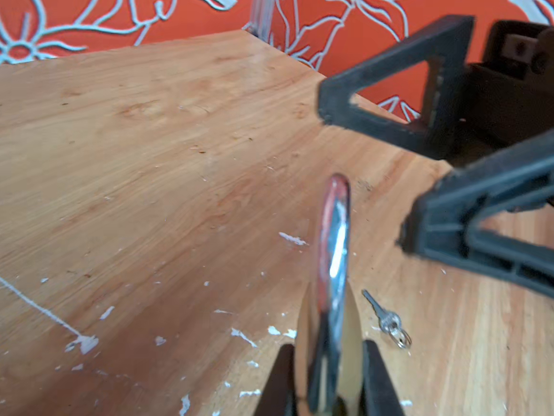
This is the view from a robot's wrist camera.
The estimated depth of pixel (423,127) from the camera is 15.1 cm.
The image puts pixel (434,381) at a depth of 25.6 cm.
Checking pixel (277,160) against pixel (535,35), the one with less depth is pixel (535,35).
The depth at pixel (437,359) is 26.9 cm.
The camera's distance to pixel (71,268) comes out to 27.6 cm.
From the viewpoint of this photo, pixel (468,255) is 7.4 cm away.
